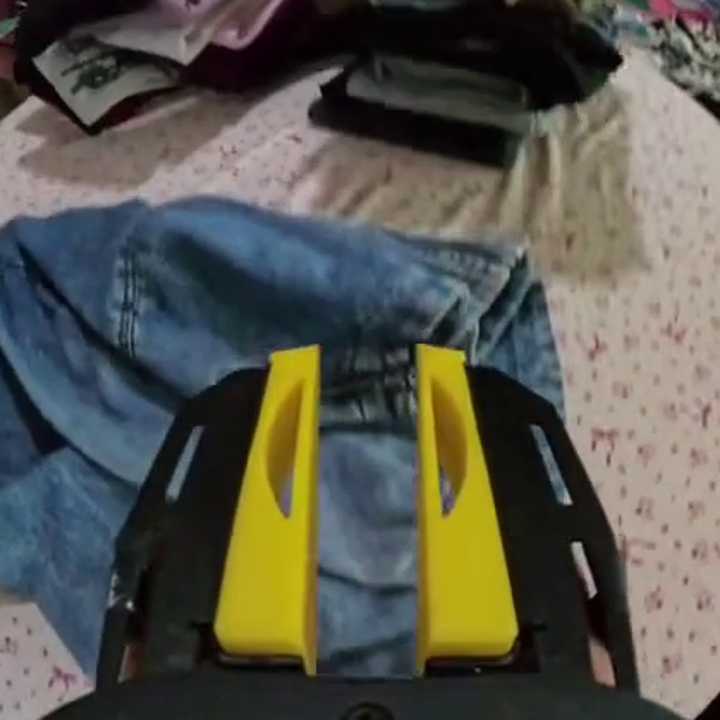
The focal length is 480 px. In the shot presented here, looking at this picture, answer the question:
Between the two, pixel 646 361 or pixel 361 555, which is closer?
pixel 361 555

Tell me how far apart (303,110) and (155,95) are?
0.27 metres

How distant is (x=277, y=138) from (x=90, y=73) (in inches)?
13.23

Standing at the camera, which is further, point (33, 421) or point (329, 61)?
point (329, 61)

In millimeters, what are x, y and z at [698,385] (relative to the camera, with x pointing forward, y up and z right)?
(393, -25, 324)

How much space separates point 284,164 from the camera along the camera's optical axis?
1.882 ft

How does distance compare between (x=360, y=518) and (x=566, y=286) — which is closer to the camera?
(x=360, y=518)

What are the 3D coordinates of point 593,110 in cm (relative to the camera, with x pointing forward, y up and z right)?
(60.7, 36.8, 34.6)

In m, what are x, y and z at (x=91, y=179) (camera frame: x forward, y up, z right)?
(0.601, 0.259, -0.386)

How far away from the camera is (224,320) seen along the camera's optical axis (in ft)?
1.20

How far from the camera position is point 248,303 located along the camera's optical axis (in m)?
0.36

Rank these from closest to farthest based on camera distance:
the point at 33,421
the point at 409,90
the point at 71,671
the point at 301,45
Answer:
the point at 71,671
the point at 33,421
the point at 409,90
the point at 301,45

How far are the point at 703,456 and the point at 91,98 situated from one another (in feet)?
2.91

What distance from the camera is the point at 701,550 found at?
0.32 meters

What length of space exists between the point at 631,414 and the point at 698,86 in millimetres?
847

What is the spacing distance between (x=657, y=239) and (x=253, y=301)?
45.1cm

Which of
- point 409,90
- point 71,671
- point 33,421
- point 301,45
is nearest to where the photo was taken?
point 71,671

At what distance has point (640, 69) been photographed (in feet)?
2.23

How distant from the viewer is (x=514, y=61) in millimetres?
433

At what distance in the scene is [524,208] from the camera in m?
0.51

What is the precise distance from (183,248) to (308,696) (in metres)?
0.35

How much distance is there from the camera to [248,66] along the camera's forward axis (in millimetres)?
600

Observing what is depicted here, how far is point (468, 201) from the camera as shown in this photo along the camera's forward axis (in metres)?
0.52
